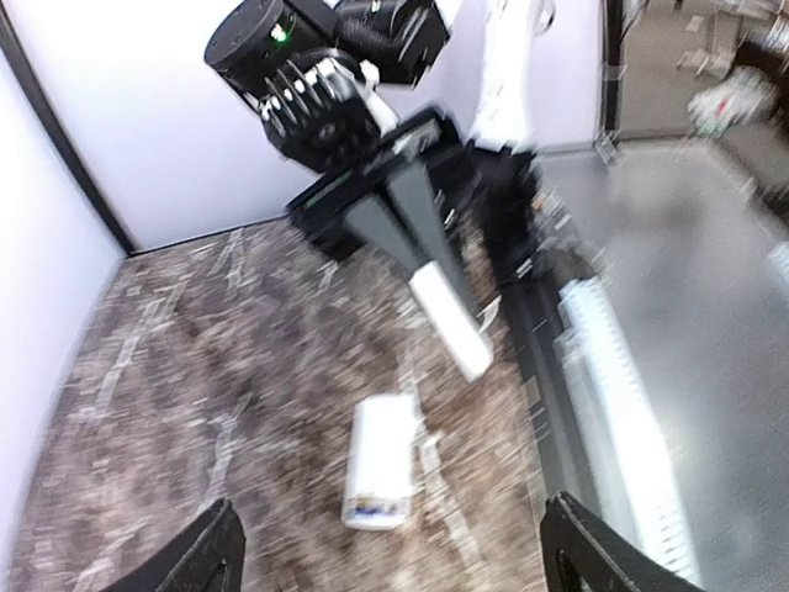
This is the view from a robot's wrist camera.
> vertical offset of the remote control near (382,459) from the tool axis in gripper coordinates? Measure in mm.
207 down
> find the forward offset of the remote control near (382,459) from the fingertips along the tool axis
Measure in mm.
224
